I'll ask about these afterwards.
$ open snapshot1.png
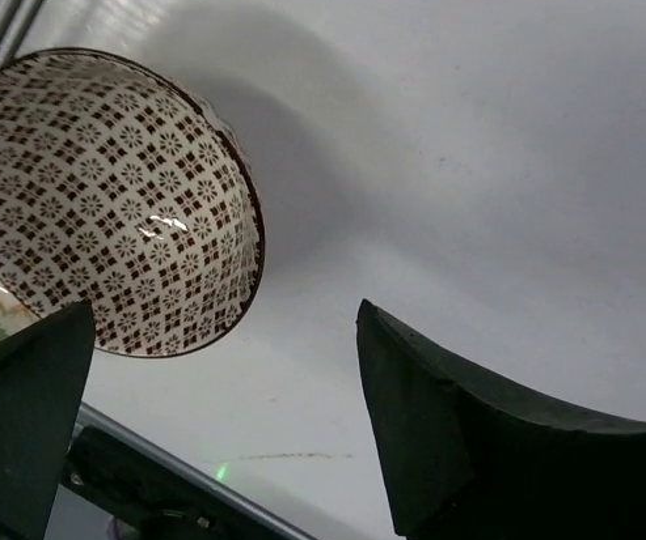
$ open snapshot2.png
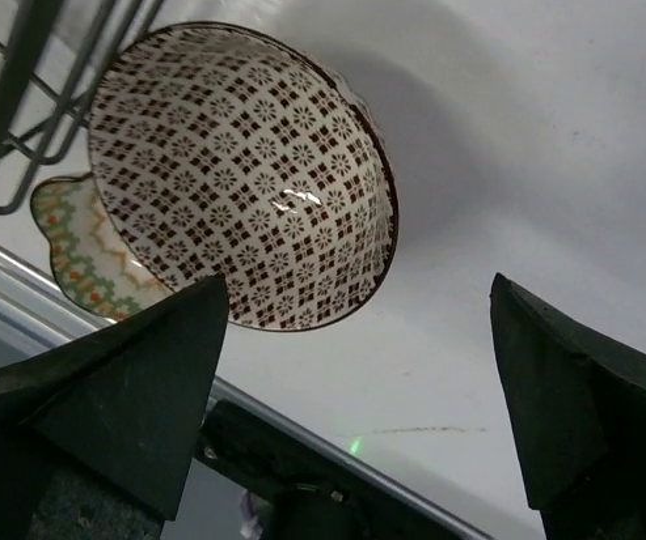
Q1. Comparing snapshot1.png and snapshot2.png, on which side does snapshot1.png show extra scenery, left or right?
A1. right

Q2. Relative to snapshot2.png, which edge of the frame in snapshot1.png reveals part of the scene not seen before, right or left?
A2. right

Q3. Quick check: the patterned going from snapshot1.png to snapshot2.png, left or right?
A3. right

